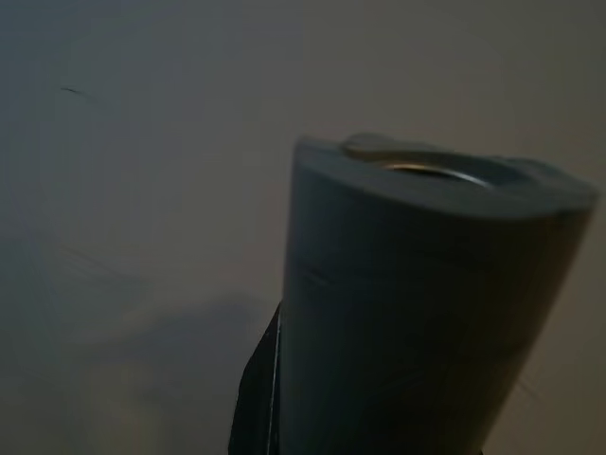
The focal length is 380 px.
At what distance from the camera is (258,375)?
71 millimetres

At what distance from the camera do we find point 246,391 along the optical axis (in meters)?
0.070

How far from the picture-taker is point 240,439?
6.5 cm
